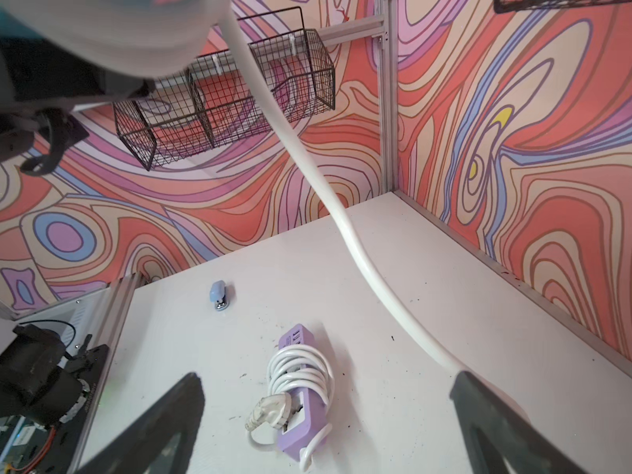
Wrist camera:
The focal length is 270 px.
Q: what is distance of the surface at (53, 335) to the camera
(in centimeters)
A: Estimated at 39.9 centimeters.
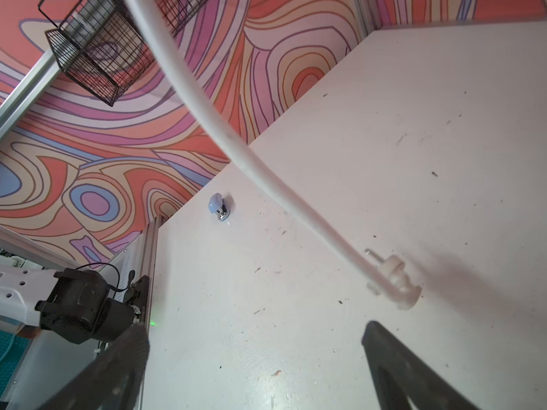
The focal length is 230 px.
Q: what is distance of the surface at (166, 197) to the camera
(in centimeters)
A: Estimated at 63.3 centimeters.
